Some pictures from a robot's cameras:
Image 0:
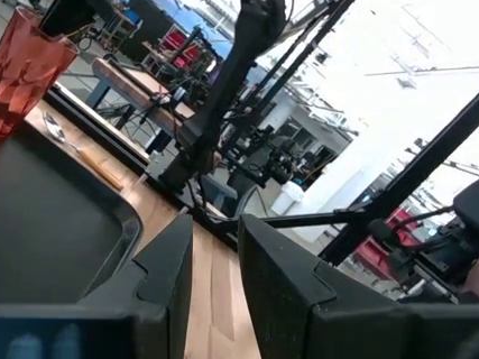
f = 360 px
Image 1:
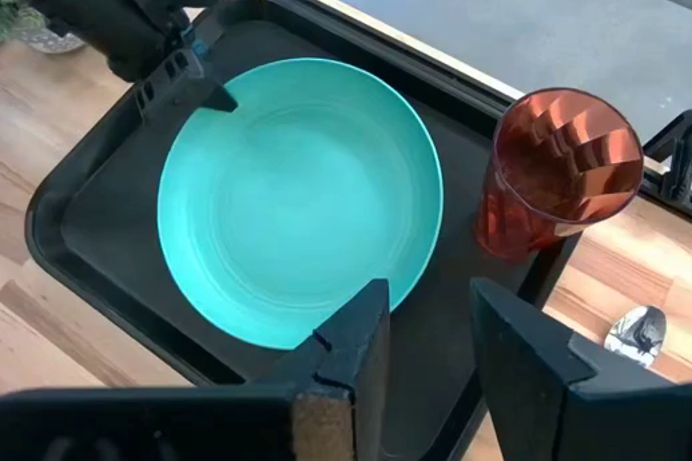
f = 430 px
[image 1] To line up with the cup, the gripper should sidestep right.
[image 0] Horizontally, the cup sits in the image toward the left.
